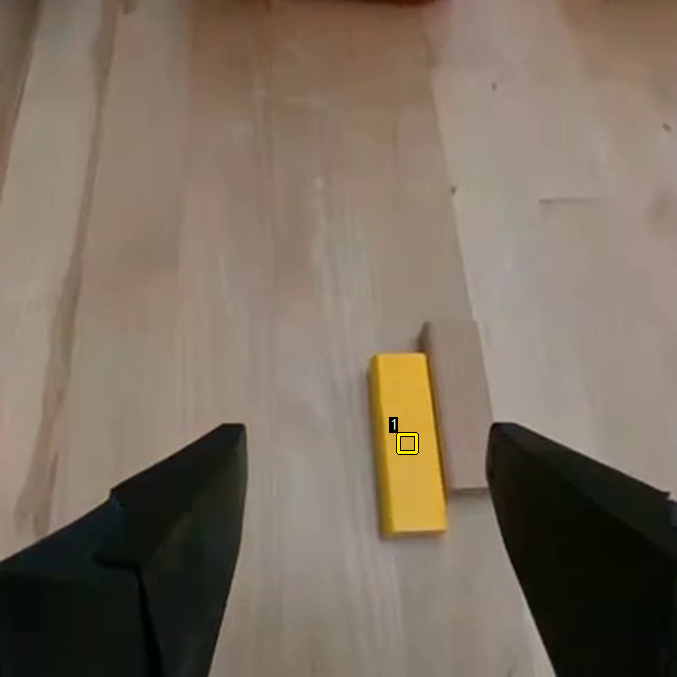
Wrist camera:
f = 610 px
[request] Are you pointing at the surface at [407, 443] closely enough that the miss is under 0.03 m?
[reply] Nope.
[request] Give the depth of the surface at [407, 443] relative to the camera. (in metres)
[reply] 0.248
